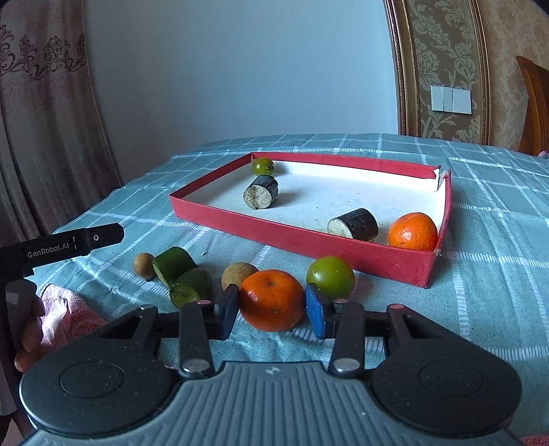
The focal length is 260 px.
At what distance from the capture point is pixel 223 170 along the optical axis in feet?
1.311

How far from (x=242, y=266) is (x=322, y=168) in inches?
9.48

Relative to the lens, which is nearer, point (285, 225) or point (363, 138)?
point (285, 225)

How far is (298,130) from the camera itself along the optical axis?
886mm

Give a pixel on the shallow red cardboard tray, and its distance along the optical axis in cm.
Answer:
[295,236], 22.2 cm

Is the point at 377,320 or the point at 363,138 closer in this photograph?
the point at 377,320

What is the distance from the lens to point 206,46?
0.763 m

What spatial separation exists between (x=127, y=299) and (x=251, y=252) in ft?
0.439

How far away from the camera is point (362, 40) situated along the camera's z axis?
65.9 cm

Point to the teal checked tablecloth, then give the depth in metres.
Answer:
[487, 240], 0.198 metres

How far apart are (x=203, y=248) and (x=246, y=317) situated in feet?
0.454

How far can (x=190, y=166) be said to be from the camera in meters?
0.583

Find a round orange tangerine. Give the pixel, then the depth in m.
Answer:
(271, 300), 0.146 m

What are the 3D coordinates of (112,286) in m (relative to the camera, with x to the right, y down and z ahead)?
(-0.172, 0.061, 0.233)

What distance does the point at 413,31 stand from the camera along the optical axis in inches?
21.79

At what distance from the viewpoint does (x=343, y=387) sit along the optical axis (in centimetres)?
4.8

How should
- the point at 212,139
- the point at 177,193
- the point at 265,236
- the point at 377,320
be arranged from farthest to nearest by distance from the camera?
1. the point at 212,139
2. the point at 177,193
3. the point at 265,236
4. the point at 377,320

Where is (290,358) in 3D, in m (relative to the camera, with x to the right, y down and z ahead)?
(0.012, 0.082, 0.148)

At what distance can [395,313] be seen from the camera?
8.1 centimetres

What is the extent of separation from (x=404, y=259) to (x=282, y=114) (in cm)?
82.2
